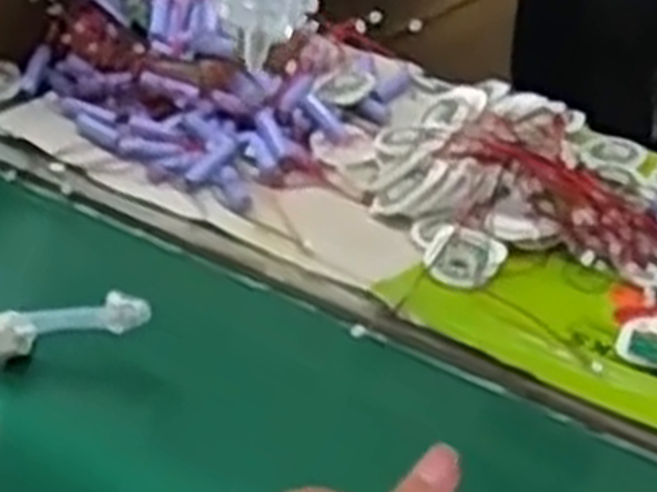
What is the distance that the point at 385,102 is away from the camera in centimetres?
110.2

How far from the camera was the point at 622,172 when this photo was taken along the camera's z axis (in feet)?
3.30

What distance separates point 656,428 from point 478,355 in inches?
4.66

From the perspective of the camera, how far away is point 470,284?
33.46 inches

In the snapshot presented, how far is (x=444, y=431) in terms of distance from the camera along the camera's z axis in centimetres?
76.2

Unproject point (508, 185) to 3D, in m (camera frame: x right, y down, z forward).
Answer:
(0.133, -0.044, 0.935)

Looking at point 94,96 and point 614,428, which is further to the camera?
point 94,96

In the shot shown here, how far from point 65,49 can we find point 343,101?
0.24 m

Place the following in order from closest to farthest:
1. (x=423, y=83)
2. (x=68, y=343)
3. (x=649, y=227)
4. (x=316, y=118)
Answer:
(x=68, y=343), (x=649, y=227), (x=316, y=118), (x=423, y=83)

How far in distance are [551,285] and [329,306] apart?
0.504 ft

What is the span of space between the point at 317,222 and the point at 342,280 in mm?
79

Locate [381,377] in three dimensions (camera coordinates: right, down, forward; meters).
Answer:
(0.034, 0.085, 0.807)

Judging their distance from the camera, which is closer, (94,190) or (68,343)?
(68,343)

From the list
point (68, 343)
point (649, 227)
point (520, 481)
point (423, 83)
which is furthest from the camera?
point (423, 83)

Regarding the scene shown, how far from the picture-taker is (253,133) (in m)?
1.01

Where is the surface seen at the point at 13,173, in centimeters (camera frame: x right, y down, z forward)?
(-24.5, -5.5, 100.0)

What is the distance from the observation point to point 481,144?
3.125 feet

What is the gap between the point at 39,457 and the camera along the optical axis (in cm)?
81.7

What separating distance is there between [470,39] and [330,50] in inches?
41.93

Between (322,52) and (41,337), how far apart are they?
0.48m

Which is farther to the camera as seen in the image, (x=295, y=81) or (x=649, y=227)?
(x=295, y=81)

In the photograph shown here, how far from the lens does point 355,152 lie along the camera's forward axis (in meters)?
1.01

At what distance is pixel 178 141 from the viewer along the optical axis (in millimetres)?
1003
